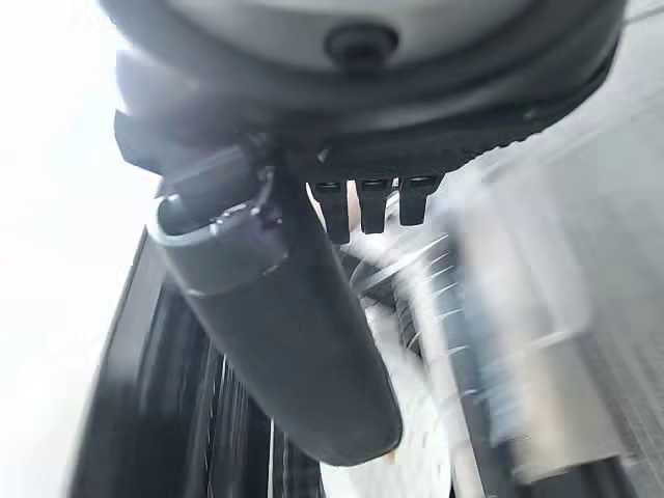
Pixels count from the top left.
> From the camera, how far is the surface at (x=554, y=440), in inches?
5.2in.
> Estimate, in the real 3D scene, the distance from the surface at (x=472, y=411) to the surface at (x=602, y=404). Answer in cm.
They're about 6.7cm apart.
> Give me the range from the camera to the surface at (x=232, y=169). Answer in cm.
Maybe 5.2cm.
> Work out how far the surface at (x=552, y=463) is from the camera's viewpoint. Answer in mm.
Somewhere near 128mm.
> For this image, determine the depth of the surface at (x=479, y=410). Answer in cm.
Roughly 15.2cm.
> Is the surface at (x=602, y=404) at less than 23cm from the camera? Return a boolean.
true
